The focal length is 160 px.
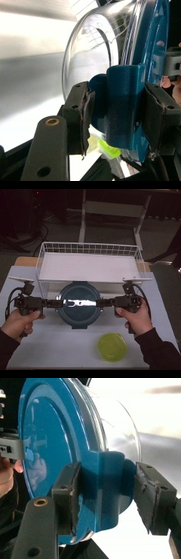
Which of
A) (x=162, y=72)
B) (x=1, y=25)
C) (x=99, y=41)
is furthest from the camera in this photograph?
(x=1, y=25)

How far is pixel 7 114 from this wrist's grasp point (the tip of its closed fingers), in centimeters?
19.9

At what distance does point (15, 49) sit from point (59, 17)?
15.7cm

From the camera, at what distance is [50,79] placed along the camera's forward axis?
33.3cm

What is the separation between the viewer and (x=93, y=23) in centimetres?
16.2

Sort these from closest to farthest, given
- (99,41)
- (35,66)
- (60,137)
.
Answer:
(60,137), (99,41), (35,66)

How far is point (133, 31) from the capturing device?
0.312ft

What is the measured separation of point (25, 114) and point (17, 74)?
0.07 meters

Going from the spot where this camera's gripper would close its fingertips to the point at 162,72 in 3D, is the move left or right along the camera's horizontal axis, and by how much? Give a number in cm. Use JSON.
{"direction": "right", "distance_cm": 7.3}

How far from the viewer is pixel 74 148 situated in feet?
0.26

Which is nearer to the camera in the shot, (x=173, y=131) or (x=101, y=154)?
(x=173, y=131)

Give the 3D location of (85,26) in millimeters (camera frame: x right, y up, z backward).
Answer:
(-5, 63, -163)

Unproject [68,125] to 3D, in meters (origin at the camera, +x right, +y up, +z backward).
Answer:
(-0.010, -0.016, -0.077)

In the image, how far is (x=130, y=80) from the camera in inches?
3.50

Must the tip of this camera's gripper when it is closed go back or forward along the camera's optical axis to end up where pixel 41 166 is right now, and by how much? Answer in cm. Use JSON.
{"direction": "back", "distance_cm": 6.3}

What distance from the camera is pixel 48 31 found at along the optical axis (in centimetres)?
34.5

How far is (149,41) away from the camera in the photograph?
0.313ft

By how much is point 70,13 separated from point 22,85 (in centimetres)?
24.7

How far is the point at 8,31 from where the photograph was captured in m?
0.28

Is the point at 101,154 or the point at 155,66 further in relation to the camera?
the point at 101,154

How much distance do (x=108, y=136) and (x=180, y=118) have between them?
0.151 feet

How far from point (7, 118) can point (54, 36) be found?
19.5 cm

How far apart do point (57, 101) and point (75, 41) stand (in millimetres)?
188

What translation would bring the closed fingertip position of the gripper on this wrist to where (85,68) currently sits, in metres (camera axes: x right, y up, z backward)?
(-0.022, 0.029, -0.053)

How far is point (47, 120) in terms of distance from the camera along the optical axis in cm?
7.1

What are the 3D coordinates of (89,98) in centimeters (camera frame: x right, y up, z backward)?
(-0.1, -0.4, -9.2)
